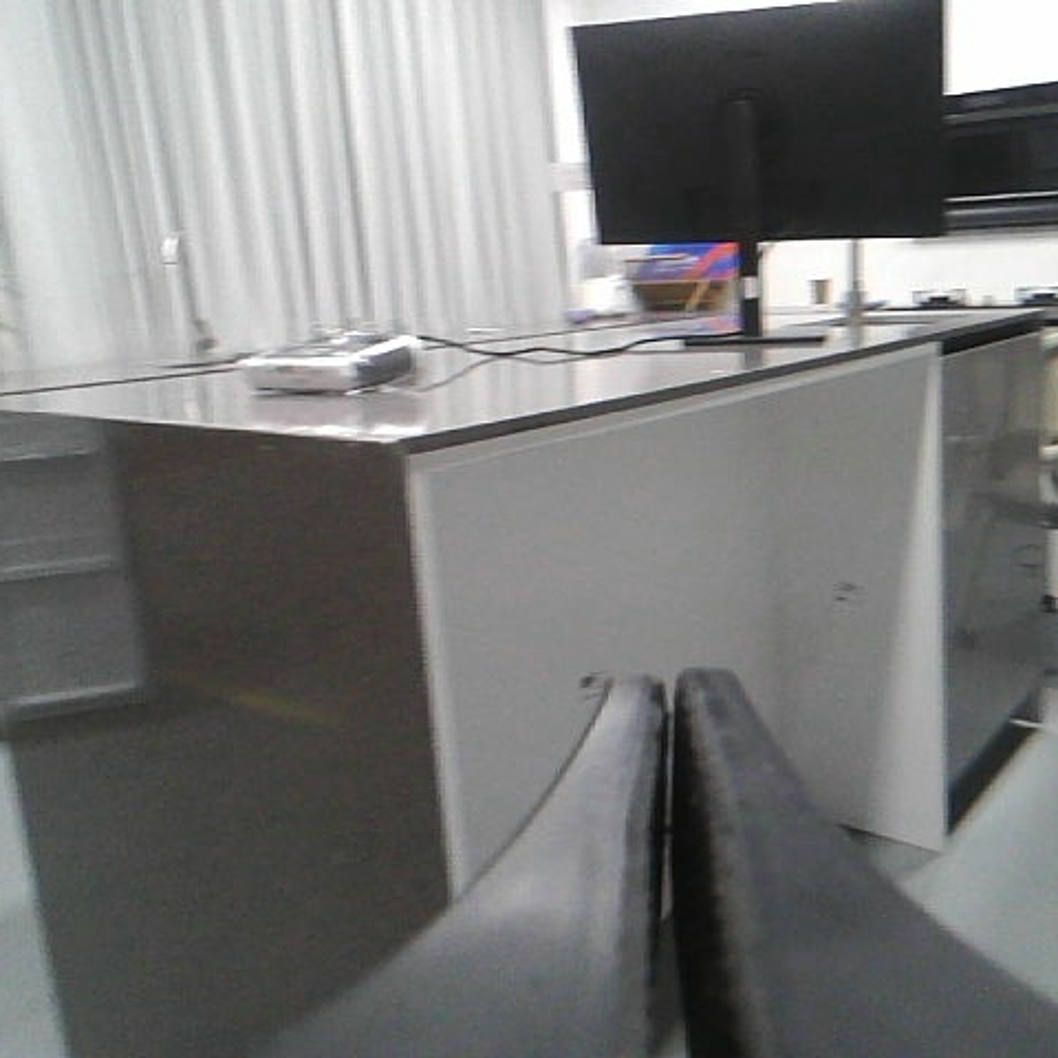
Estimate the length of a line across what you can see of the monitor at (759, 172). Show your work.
Real span ≈ 55.6 cm
Endpoints: (594, 188), (941, 155)
Span in pixels = √((941 - 594)² + (188 - 155)²) = 349 px
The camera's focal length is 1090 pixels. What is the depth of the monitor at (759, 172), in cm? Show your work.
Depth = focal length · real span / span in pixels = 1090 · 55.6 / 349 = 173.7 cm
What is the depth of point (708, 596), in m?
1.665
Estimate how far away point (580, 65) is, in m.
1.739
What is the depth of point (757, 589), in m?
1.957
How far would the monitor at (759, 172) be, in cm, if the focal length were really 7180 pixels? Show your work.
Depth = focal length · real span / span in pixels = 7180 · 55.6 / 349 = 1143.9 cm
